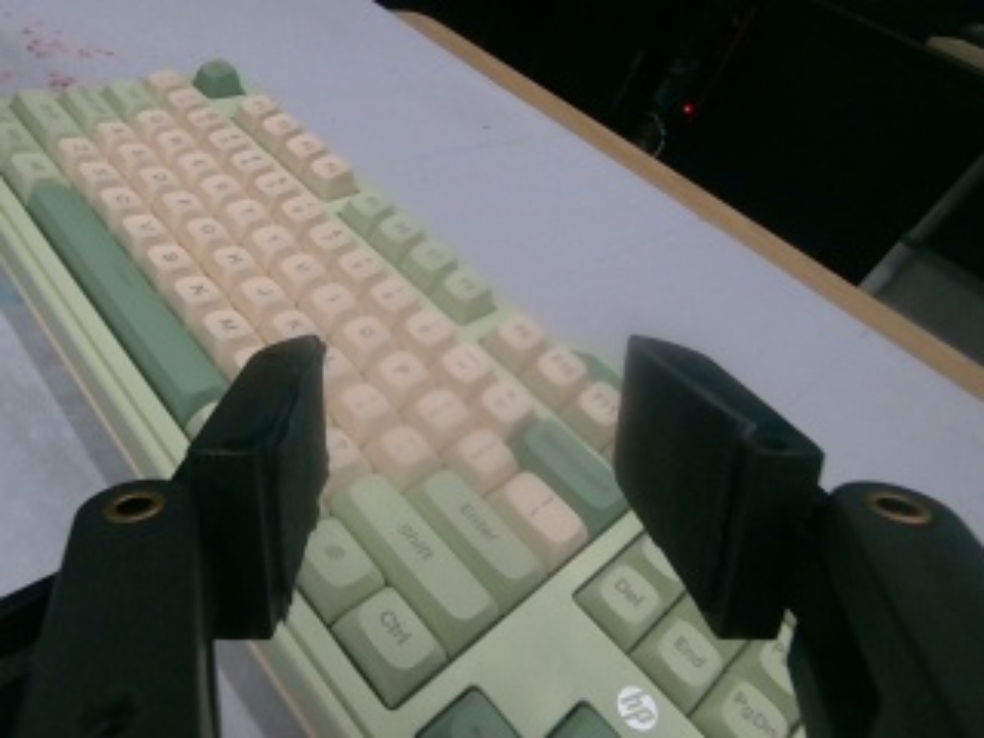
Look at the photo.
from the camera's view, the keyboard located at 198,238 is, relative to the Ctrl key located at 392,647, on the left.
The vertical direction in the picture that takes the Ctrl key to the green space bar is up.
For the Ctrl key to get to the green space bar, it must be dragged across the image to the left.
